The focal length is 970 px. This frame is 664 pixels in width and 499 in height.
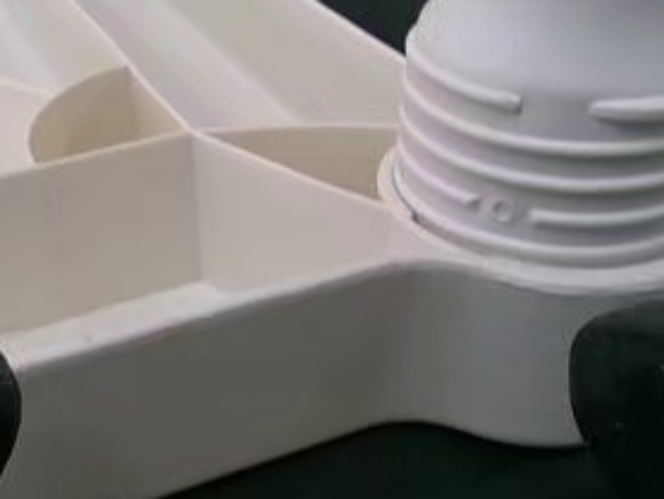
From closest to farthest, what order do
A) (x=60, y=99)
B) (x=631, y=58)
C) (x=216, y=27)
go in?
(x=631, y=58), (x=60, y=99), (x=216, y=27)

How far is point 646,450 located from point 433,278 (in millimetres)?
68

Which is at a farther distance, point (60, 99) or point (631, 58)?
point (60, 99)

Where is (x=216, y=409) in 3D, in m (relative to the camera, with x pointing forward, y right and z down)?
(0.152, -0.018, 0.025)

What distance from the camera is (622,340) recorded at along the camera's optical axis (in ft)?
0.317

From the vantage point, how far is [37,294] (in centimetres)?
18.0

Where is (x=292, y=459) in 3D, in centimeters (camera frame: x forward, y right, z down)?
(16.4, -0.7, 3.5)

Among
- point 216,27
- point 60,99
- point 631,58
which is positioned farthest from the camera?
point 216,27

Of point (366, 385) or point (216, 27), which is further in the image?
point (216, 27)

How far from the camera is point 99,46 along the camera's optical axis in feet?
0.739

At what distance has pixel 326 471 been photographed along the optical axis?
16.2 cm

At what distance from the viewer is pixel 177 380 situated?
0.479ft

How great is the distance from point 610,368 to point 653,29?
0.062m

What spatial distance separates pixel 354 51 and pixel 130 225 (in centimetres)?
7.2

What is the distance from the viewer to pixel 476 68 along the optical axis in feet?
0.471

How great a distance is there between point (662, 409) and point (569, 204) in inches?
2.46

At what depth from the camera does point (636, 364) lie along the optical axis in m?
0.093

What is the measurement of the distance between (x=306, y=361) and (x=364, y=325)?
1.1 cm

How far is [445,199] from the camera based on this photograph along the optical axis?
15.3cm

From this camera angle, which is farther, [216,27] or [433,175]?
[216,27]

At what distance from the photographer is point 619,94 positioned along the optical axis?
0.139 meters

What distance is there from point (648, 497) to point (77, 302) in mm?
123

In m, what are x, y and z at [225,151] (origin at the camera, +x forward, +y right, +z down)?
(0.178, -0.020, -0.018)
